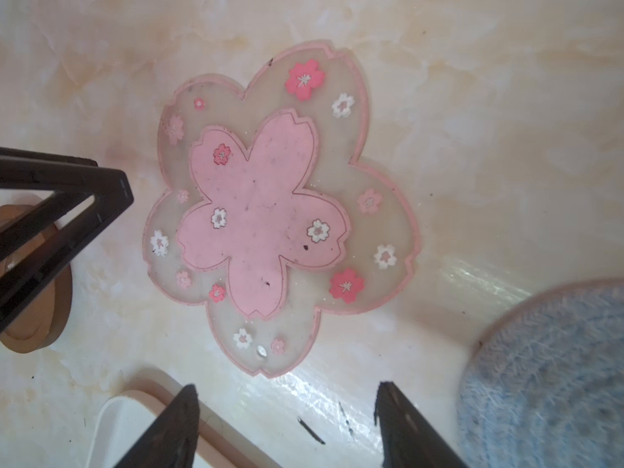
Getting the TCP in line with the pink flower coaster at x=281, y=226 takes 1 millimeter to the left and 29 millimeters up.
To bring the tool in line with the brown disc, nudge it left.
